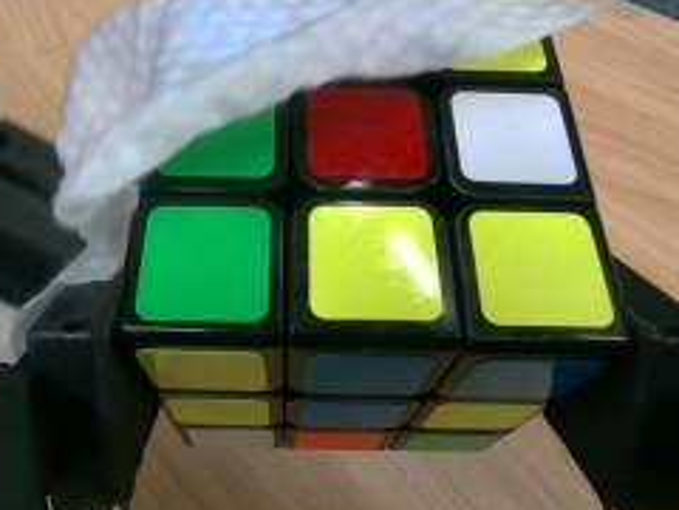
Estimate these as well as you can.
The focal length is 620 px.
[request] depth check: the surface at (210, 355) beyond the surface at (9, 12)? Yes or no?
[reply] No.
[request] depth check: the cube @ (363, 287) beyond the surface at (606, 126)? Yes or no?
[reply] No.
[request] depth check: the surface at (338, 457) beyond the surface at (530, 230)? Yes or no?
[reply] Yes.
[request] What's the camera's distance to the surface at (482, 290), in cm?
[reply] 6.6
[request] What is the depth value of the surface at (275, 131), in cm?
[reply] 7.3
